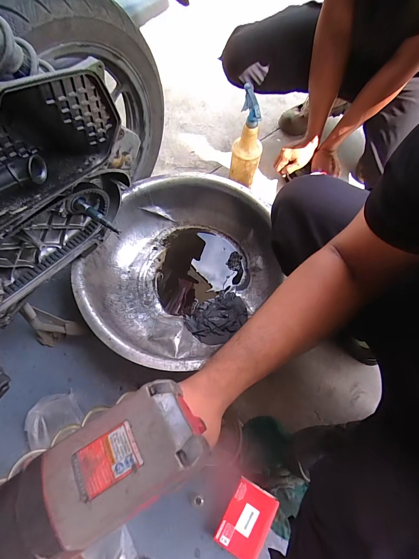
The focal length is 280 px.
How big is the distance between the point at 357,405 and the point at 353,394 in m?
0.026

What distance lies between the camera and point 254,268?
2.580ft

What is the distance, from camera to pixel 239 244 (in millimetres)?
823

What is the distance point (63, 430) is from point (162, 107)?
739 mm

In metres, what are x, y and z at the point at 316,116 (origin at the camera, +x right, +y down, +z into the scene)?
(0.294, -0.450, 0.773)

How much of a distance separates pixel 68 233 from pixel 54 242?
0.110 ft

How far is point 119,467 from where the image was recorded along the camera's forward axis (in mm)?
173

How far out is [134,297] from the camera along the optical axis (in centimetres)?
75.6

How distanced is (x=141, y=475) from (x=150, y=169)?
2.443 ft

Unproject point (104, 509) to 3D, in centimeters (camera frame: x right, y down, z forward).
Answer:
(-6.2, 13.7, 16.7)

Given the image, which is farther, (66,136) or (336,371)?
(336,371)

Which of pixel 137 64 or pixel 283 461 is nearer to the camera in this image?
pixel 137 64

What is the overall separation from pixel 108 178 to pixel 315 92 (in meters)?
0.566

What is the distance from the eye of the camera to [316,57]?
2.065ft

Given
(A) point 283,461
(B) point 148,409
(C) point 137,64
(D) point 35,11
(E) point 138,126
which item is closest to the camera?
(B) point 148,409

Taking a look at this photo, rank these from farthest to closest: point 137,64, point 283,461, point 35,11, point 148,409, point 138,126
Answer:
point 138,126 > point 283,461 > point 137,64 > point 35,11 > point 148,409

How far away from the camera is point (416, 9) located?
1.372 feet

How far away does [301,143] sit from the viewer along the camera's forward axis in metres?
0.824

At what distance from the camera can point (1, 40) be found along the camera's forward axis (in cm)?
30.2

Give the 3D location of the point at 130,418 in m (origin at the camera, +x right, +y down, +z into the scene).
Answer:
(-0.052, 0.092, 0.186)

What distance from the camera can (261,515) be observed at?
1.881 ft

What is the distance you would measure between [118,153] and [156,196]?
9.44 inches
